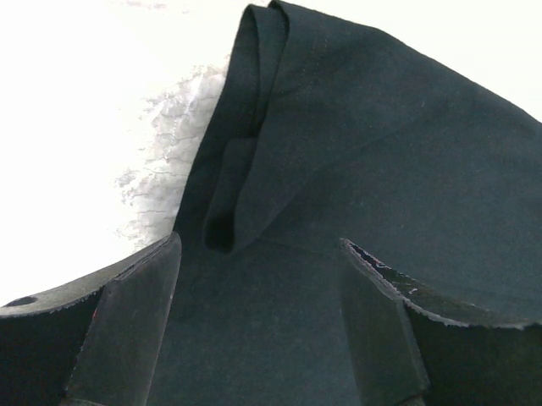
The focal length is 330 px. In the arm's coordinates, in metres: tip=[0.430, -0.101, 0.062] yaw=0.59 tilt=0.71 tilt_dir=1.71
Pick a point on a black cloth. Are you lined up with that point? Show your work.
Black cloth: pixel (343, 134)
Where the gripper would land if lowered vertically: (237, 223)
Error right in the image ≈ 0.061 m
Error up in the image ≈ 0.047 m
Image right, in the arm's axes = (cos(yaw), sin(yaw)) = (cos(0.59), sin(0.59)) = (0.831, 0.556)
Image up, in the arm's axes = (-sin(yaw), cos(yaw)) = (-0.556, 0.831)
Move = error right × image right + error up × image up = 0.061 × (0.831, 0.556) + 0.047 × (-0.556, 0.831) = (0.025, 0.073) m
New position = tip + move = (0.430, -0.101) + (0.025, 0.073) = (0.455, -0.028) m
Length of the move = √(0.025² + 0.073²) = 0.077 m
Lined up (within 0.02 m)? 0.077 ≥ 0.02, so no
